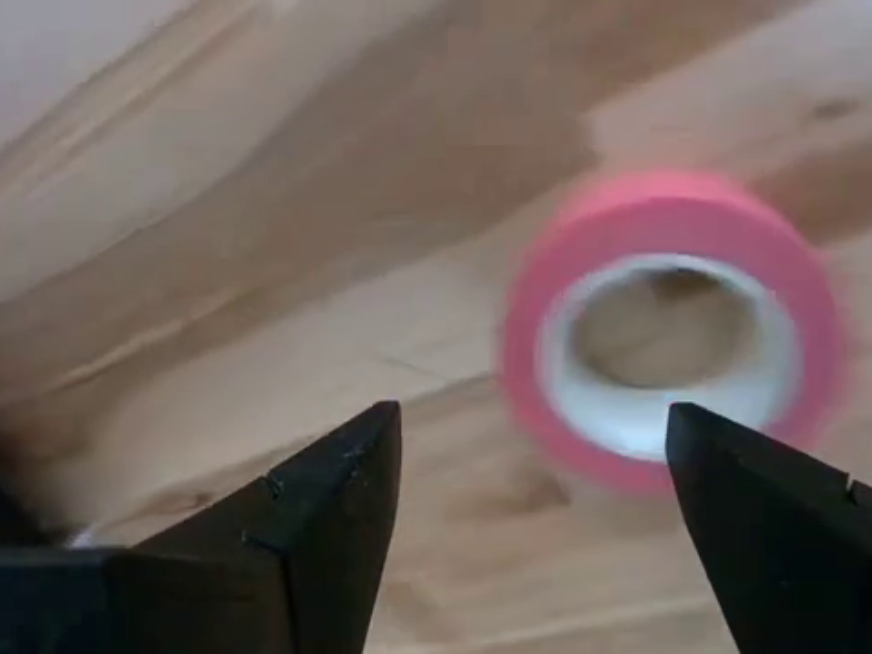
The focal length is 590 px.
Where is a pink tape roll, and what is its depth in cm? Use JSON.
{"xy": [658, 220], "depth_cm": 9.9}
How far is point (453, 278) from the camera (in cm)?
13.6
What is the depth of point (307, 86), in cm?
12.3
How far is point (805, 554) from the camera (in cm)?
6.7
